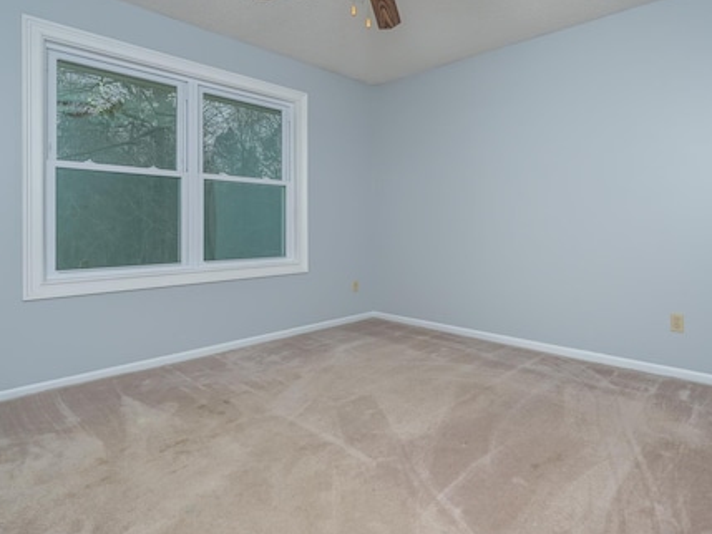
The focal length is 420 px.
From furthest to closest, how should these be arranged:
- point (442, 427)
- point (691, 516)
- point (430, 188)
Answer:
point (430, 188), point (442, 427), point (691, 516)

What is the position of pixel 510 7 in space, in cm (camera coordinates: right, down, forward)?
(105, -175, 256)

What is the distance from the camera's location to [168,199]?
133 inches

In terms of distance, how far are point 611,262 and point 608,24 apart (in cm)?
169

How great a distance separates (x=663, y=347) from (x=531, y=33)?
2481 millimetres

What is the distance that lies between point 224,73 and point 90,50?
2.78 feet

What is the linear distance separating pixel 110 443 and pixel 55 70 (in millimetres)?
2261

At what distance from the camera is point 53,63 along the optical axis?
112 inches

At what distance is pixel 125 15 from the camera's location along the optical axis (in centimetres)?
298

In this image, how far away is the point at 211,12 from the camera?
3.02 metres

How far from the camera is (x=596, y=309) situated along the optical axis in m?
2.79

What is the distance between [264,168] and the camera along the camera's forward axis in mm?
3861

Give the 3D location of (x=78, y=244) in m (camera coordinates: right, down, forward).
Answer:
(-1.74, -0.16, 3.02)

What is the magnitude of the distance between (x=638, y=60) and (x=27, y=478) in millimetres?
3891

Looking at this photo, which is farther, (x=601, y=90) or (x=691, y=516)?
(x=601, y=90)

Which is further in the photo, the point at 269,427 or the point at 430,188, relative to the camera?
the point at 430,188

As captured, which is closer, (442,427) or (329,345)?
(442,427)

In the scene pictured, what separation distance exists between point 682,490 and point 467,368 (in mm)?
1514

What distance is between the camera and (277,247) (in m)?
4.01

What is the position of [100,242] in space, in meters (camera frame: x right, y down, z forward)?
(-1.65, -0.18, 3.10)

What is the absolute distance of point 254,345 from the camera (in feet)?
12.1

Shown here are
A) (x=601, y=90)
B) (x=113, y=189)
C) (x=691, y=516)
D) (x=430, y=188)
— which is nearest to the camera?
(x=691, y=516)

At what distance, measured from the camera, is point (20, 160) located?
9.00 ft
